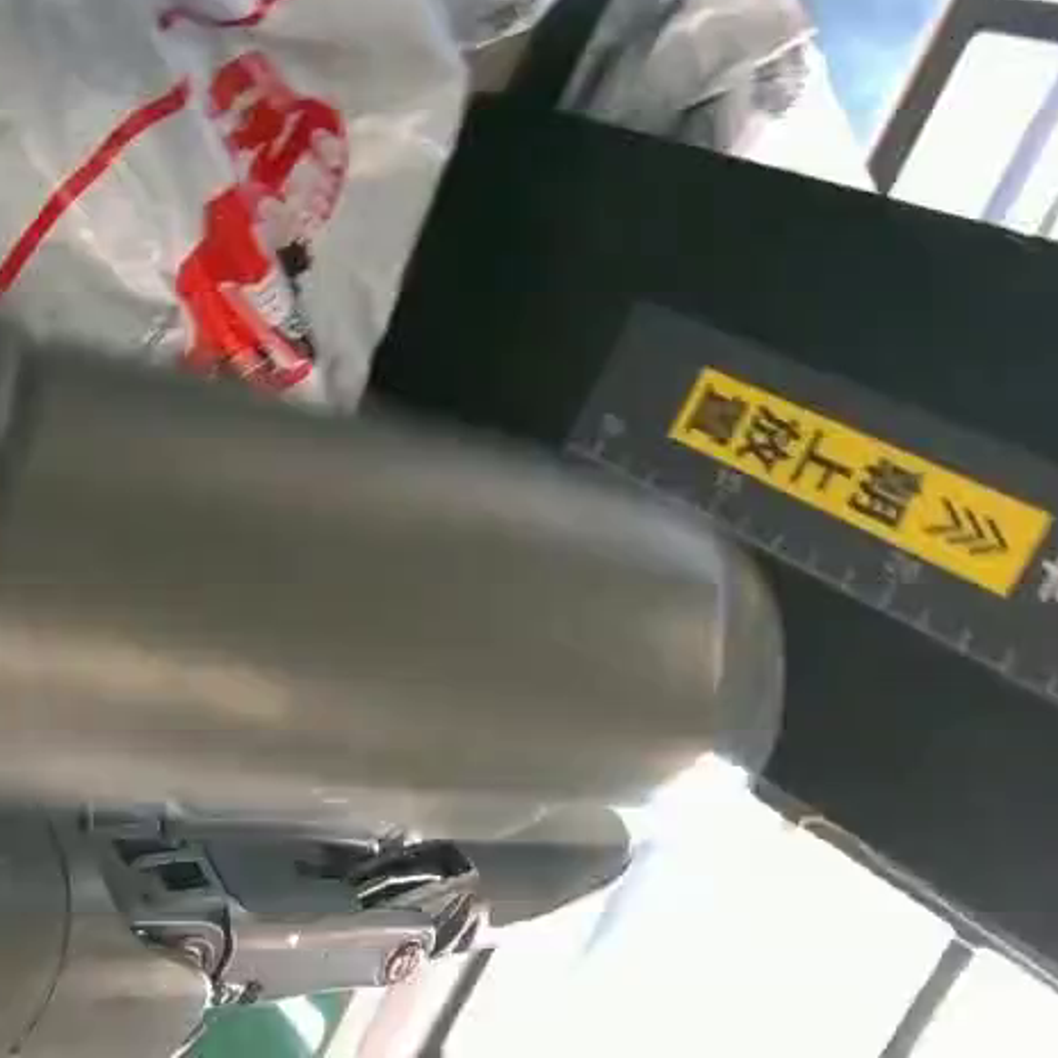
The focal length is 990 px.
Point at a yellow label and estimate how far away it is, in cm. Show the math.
Position in the image: (849, 475)
Opposite edges: (687, 401), (1031, 557)
Size in pixels = √((1031 − 687)² + (557 − 401)²) = 378 px
Physical size ≈ 9.3 cm
Distance from the camera = focal length × physical size ÷ size in pixels = 990 × 9.3 ÷ 378 = 24.4 cm
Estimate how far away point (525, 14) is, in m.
0.358
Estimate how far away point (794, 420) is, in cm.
25.7
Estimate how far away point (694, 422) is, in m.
0.274
